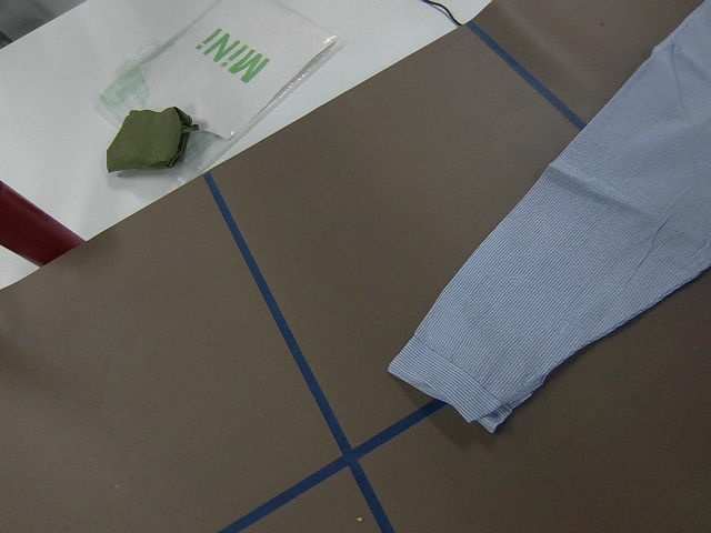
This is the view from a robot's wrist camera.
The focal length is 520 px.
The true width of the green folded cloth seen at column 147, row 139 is 0.124 m.
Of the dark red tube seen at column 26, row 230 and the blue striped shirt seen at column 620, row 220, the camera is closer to the blue striped shirt.
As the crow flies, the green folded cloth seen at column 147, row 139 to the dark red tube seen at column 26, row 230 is 0.245 m.
